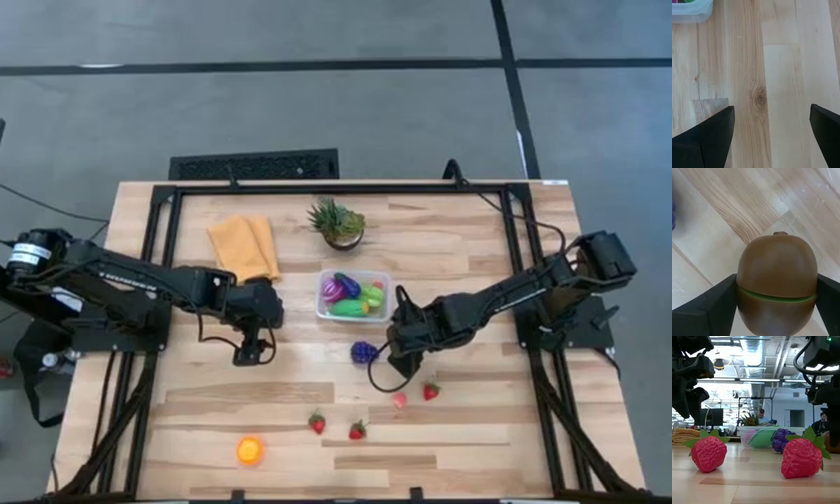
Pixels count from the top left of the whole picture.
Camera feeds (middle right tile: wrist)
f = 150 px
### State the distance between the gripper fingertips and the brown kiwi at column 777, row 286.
The gap is 30 mm.

